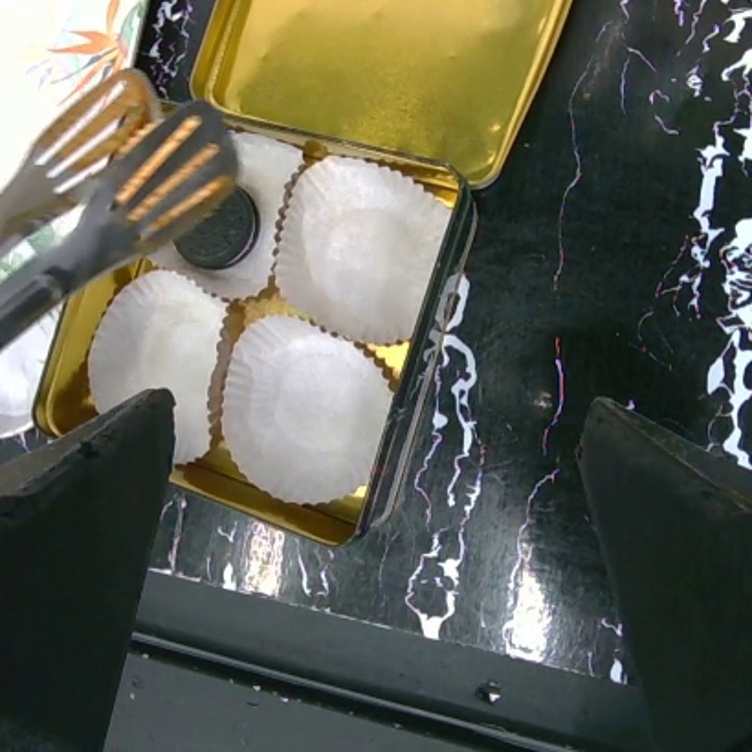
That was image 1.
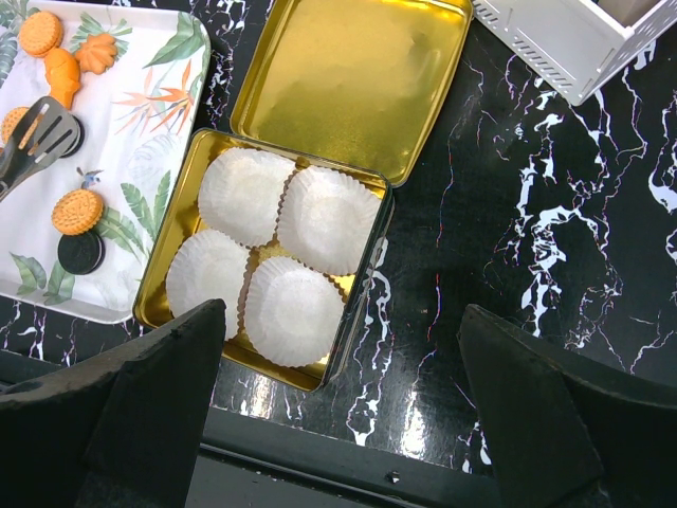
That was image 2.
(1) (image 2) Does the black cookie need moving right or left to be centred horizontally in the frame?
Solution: Right.
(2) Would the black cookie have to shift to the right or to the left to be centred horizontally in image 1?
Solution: Right.
